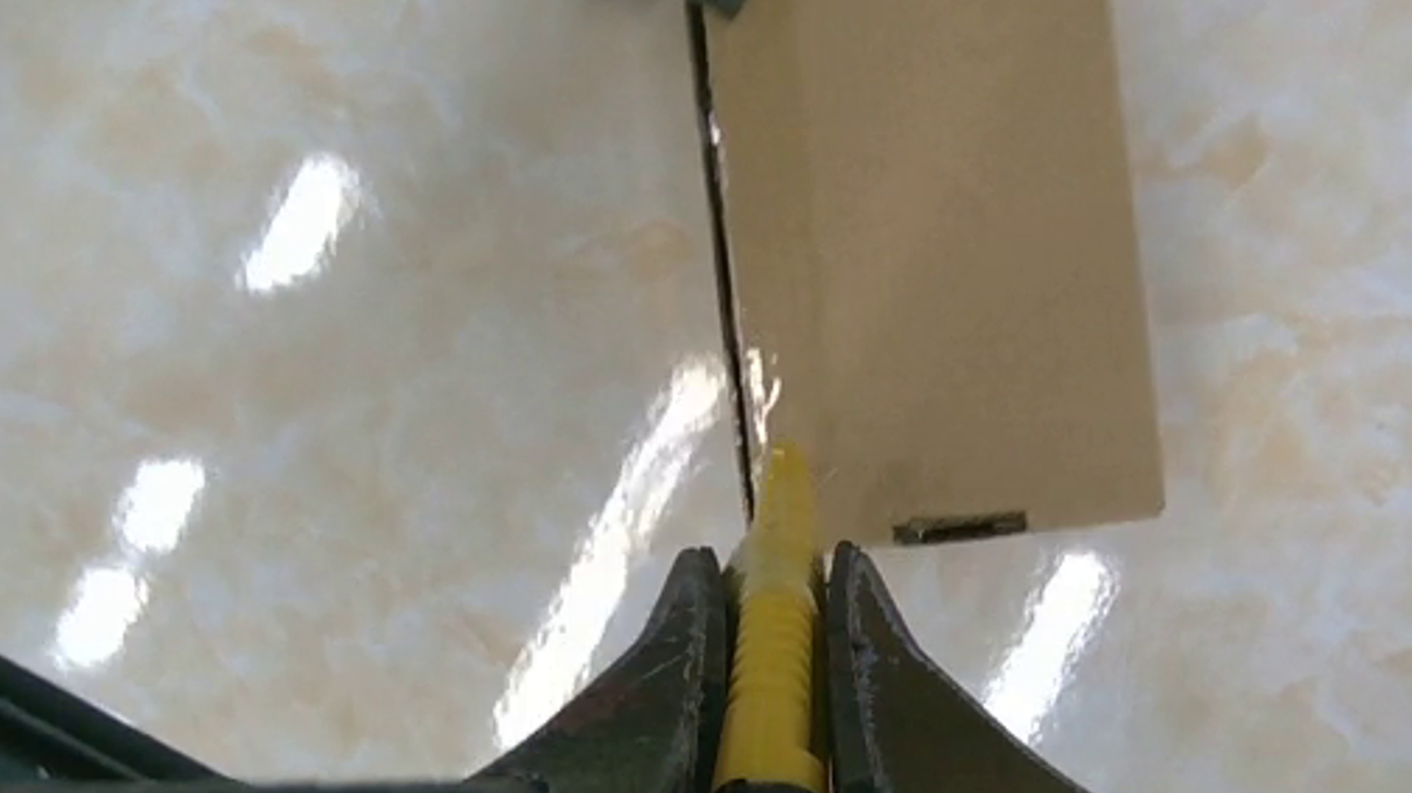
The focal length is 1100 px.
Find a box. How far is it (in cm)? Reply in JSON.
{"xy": [920, 169], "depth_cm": 24.3}
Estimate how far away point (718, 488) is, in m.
0.29
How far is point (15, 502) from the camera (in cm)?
29.1
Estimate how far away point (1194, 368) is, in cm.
29.7
